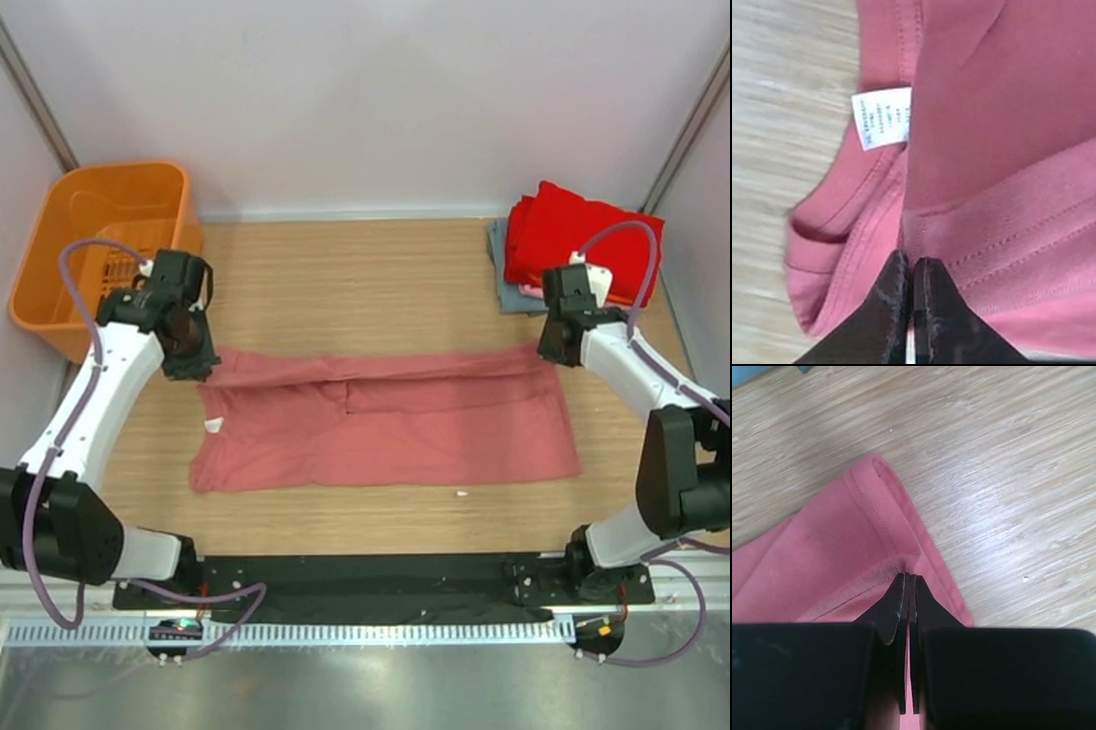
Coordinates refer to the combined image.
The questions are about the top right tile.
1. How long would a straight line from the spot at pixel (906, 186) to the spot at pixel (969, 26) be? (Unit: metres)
About 0.073 m
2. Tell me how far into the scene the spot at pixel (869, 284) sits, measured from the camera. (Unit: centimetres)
About 32.5 cm
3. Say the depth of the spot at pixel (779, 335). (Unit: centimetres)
About 34.8 cm
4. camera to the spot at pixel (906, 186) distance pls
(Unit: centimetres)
About 27.9 cm
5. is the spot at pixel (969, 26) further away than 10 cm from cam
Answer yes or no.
Yes
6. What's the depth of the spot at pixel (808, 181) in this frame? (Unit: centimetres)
About 30.8 cm
